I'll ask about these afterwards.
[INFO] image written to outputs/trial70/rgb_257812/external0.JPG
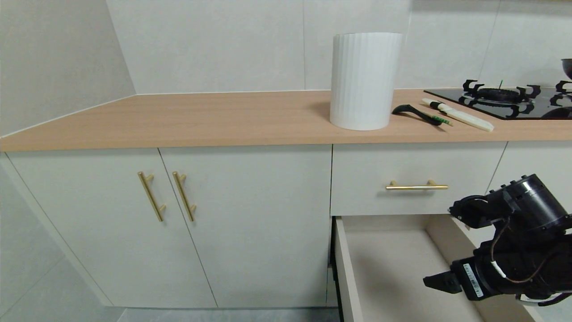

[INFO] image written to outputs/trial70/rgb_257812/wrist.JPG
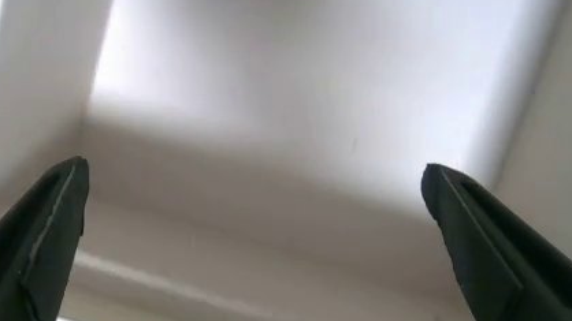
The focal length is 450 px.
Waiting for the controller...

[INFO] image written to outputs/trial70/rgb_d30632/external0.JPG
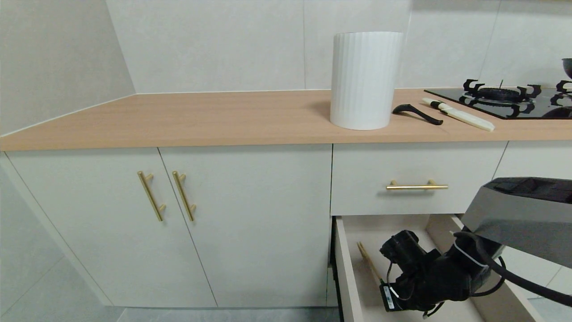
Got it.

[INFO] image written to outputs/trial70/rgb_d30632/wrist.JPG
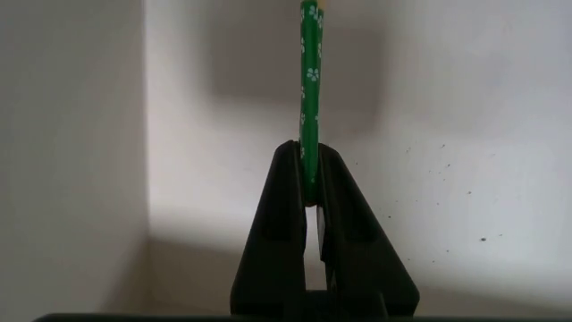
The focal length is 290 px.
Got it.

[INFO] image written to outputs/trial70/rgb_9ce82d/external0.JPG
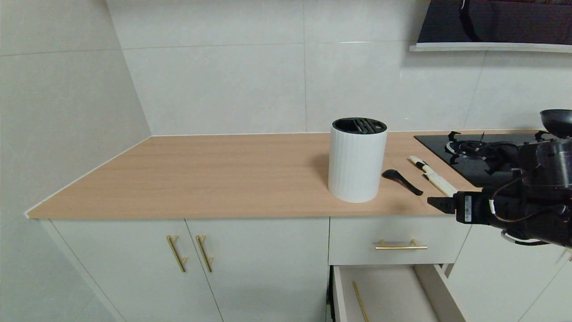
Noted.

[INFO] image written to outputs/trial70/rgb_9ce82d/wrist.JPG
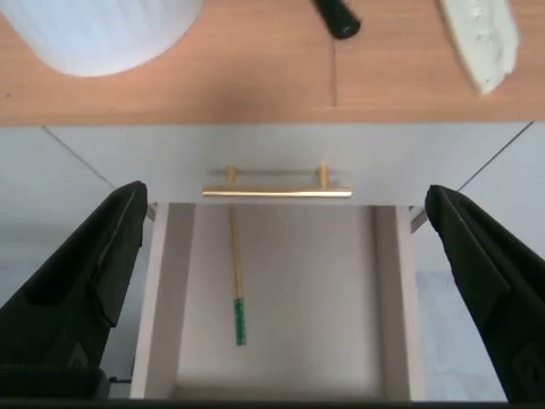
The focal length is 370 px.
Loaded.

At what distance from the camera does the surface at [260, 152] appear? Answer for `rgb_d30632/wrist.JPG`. roughly 17.3 centimeters
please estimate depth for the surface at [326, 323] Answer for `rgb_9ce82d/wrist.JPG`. roughly 58.7 centimeters
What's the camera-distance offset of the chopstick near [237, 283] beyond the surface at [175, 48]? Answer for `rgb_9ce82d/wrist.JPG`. roughly 35.8 centimeters
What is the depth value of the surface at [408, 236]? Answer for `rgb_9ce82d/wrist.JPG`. roughly 49.1 centimeters
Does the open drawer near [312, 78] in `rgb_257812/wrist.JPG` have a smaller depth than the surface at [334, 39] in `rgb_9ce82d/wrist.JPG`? no
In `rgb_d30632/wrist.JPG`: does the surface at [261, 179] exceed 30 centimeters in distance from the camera no
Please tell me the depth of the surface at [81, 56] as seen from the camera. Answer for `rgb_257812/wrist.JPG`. roughly 32.1 centimeters
